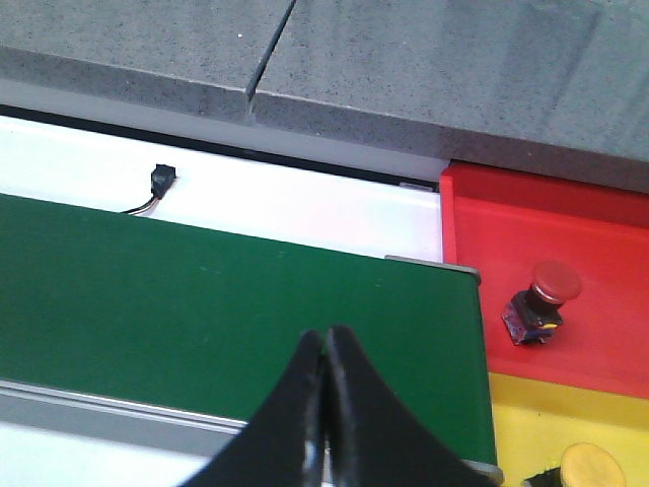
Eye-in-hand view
Suppose a robot drags the red button located at (558, 279) a little to the right. Relative to the image, is that away from the centre or toward the centre?
Answer: away from the centre
Treating the image as a 2D array with row 0 at the bottom, is the red button located at (558, 279) in a higher-numbered row than the yellow button located at (589, 466)?
Answer: yes
